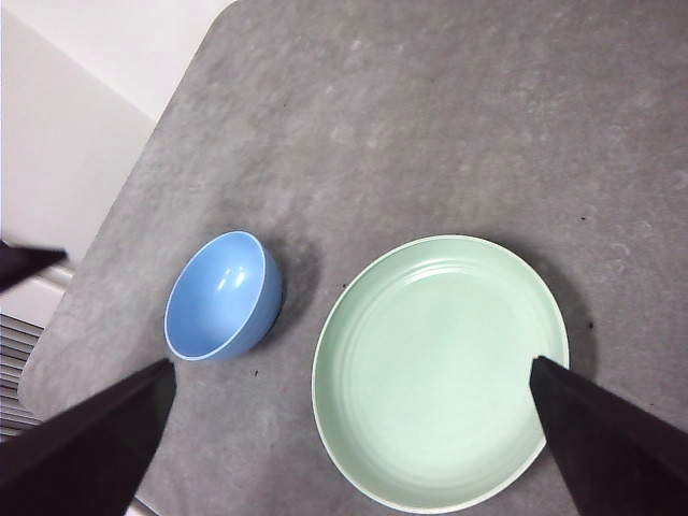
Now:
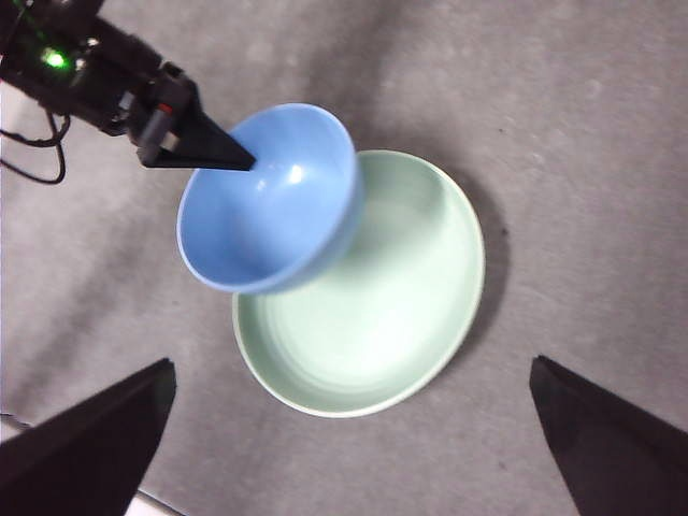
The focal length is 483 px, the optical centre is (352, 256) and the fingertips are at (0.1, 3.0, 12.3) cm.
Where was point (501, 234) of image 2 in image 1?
[587, 327]
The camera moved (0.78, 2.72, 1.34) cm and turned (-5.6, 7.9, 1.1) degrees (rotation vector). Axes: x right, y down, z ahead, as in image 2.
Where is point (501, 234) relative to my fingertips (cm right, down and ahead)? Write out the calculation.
Match in image 1: (587, 327)
Lens distortion: small
Corrected for the turn = (587, 327) rotated by (5.6, -7.9, -1.1) degrees = (508, 273)
Disparity in y = 273 - 234 = 39 px
Pixels from centre = 273 - 256 = 17 px
Depth = (focal length × move down - pixels from centre × move ahead) / disparity = (483 × 2.72 - 17 × 1.34) / 39 = (1313.76 - 22.78) / 39 = 1290.98 / 39 = 33.1 cm
Right of the camera = (x - centre x) × depth / focal length = (501 - 352) × 33.1 / 483 = 10.2 cm
Down from the camera = (y - centre y) × depth / focal length = (234 - 256) × 33.1 / 483 = -1.5 cm
Offset = (right, down, depth) - fingertips = (10.2, -1.5, 33.1) - (0.1, 3.0, 12.3) = (10.1, -4.5, 20.8) cm
Is that point where the fingertips would close? no
